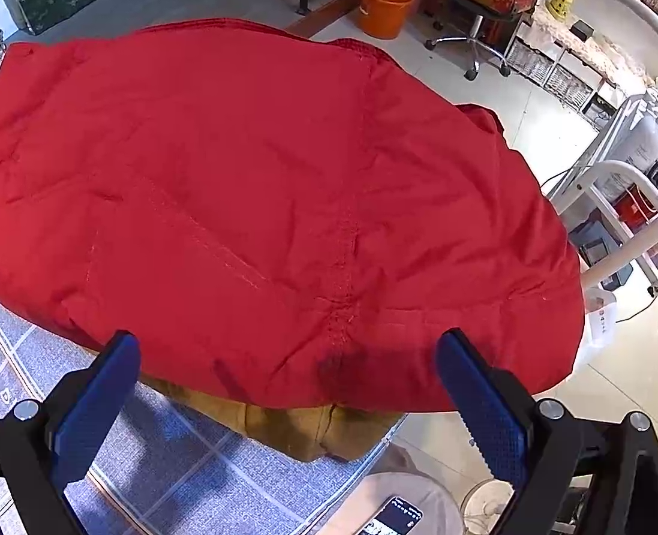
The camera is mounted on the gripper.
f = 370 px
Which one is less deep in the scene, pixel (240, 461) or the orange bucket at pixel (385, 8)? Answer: Pixel (240, 461) is in front.
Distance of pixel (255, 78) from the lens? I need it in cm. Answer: It's roughly 19.9 cm from the lens.
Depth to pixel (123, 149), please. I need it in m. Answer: It's about 0.179 m away.
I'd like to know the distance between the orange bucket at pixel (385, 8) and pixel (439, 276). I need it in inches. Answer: Roughly 76.2 in.
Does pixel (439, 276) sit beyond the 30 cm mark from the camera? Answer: No
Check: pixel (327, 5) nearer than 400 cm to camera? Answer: Yes
